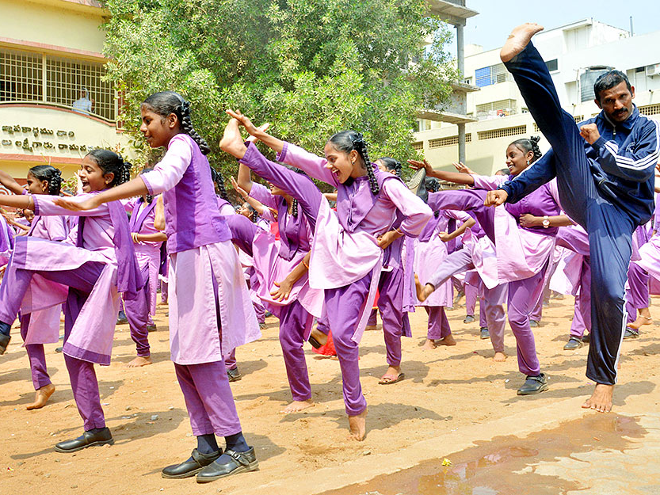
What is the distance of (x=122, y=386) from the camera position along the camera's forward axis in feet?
20.8

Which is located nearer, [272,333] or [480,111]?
[272,333]

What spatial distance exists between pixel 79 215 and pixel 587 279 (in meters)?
5.01

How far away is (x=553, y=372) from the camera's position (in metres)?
6.40

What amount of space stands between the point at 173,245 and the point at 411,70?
19635mm

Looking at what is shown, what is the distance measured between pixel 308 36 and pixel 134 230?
11773mm

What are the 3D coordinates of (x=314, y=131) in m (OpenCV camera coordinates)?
(-0.36, -2.69, 16.48)

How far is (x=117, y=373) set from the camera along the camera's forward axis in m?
7.01

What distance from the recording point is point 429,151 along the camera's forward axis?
124ft

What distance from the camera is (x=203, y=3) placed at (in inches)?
709

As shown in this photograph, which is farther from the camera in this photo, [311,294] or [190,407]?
[311,294]

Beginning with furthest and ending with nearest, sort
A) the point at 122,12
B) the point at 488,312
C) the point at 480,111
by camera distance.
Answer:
the point at 480,111 > the point at 122,12 > the point at 488,312

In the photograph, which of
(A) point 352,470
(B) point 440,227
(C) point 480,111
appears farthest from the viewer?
(C) point 480,111

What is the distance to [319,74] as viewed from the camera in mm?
18888

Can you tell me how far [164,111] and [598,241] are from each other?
9.25ft

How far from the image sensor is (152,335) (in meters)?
9.78

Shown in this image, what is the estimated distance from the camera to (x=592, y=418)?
4287mm

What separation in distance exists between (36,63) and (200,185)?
19.7 meters

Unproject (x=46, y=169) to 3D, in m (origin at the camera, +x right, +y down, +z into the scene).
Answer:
(-2.13, -0.59, 5.45)

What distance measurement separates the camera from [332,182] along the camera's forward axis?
469cm

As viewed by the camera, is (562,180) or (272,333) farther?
(272,333)

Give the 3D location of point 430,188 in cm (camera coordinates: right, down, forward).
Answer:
(135, -78, 940)

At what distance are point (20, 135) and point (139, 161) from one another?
10.8ft
